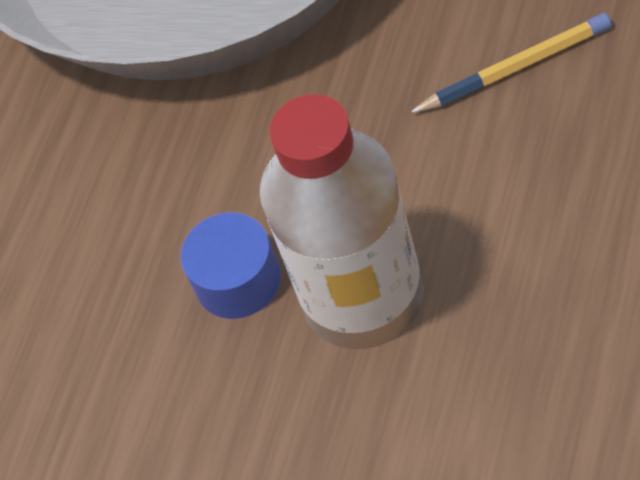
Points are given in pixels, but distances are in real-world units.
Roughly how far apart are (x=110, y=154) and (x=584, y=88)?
0.742ft

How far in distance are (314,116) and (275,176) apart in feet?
0.10

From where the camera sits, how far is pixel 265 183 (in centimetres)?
64.6

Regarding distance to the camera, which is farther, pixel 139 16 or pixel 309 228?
pixel 139 16

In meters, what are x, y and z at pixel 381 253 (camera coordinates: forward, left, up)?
(0.654, -0.024, -0.005)

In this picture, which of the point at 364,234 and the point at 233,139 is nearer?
the point at 364,234

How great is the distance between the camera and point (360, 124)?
77.1 cm

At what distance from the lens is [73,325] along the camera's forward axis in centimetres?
74.2

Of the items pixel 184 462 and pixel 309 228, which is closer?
pixel 309 228

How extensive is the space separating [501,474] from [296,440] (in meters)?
0.09

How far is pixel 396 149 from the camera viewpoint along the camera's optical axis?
0.76m

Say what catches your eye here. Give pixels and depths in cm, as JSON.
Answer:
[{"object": "bottle", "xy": [340, 225], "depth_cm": 63.1}, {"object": "cylinder", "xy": [231, 265], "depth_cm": 71.2}]

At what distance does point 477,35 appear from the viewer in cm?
78.6

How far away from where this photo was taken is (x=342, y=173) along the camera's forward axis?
0.62m

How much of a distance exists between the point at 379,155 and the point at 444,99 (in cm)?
13.0

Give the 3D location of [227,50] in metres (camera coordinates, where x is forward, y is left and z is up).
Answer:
(0.761, 0.043, 0.088)

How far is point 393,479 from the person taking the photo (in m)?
0.67

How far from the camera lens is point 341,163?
617 mm
